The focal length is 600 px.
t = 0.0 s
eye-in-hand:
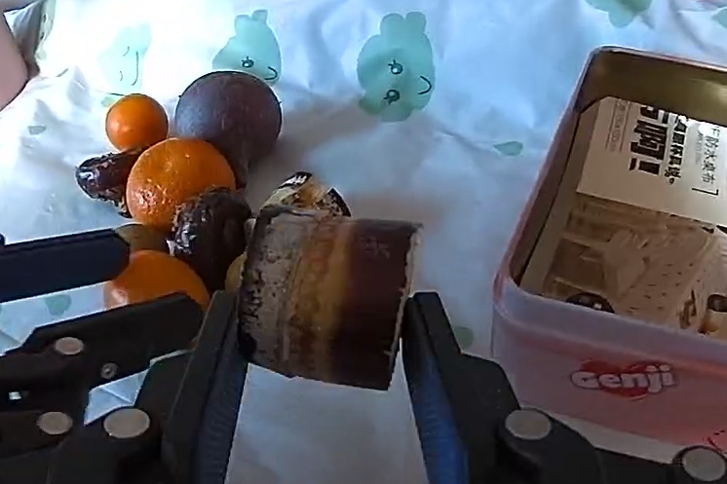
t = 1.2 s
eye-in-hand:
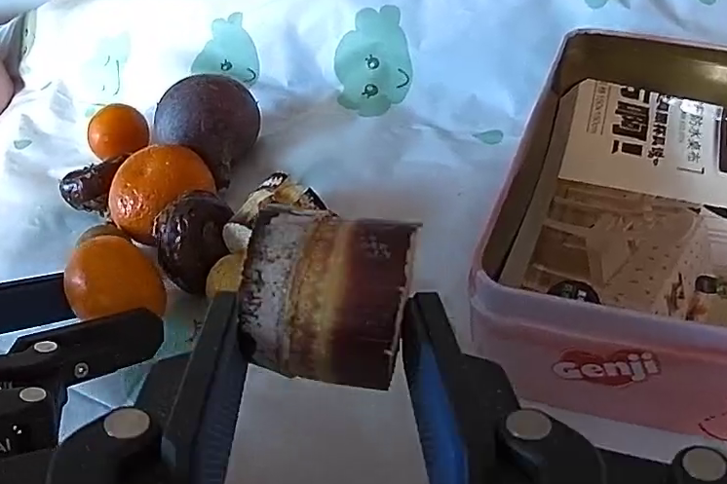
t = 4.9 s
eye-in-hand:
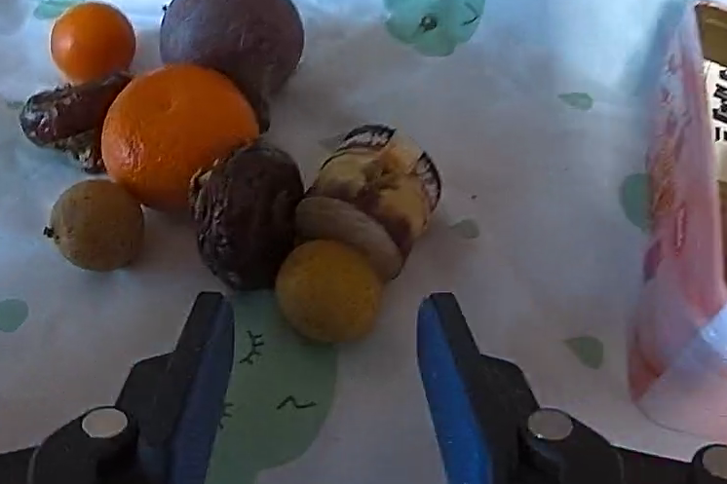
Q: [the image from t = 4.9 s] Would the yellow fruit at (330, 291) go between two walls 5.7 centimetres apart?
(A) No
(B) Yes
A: (B)
